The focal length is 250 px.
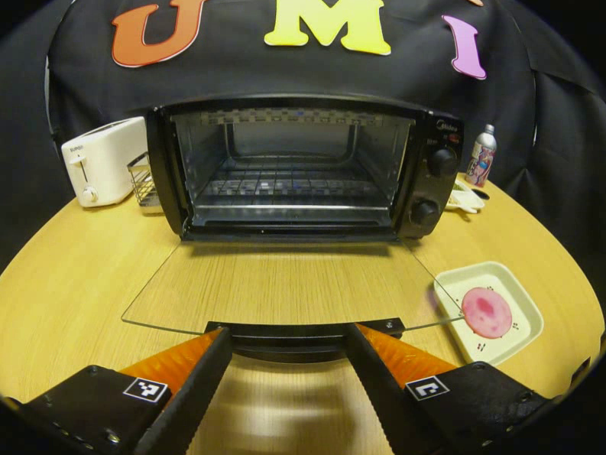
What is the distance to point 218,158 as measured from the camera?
353 millimetres

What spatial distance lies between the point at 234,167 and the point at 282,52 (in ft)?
1.238

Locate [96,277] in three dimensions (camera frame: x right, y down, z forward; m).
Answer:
(-0.257, 0.072, 0.219)

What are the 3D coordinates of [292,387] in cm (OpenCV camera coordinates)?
(-0.6, 14.1, 15.2)

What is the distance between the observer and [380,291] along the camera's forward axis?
0.239 meters

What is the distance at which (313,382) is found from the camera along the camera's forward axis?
15.7 cm

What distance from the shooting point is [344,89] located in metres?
0.505

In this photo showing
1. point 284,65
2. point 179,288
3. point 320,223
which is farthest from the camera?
point 284,65

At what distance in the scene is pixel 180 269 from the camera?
250 millimetres

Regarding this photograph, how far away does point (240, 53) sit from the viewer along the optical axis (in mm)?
426

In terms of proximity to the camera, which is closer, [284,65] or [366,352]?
[366,352]

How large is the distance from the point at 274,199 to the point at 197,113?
14.8 centimetres

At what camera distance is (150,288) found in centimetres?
22.1

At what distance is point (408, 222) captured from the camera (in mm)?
272

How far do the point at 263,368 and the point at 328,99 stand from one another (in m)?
0.265

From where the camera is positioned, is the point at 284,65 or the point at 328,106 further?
the point at 284,65

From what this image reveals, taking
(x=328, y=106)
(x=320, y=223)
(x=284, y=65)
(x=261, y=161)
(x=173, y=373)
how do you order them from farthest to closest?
(x=284, y=65) > (x=261, y=161) > (x=320, y=223) > (x=328, y=106) > (x=173, y=373)

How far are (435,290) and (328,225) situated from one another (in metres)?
0.150

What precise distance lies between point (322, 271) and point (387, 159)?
170 millimetres

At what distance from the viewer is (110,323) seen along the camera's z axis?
0.173 meters

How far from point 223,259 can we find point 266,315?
96mm

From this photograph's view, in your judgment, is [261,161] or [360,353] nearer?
[360,353]

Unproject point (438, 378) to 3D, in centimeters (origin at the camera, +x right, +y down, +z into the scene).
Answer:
(5.6, 6.9, 6.9)
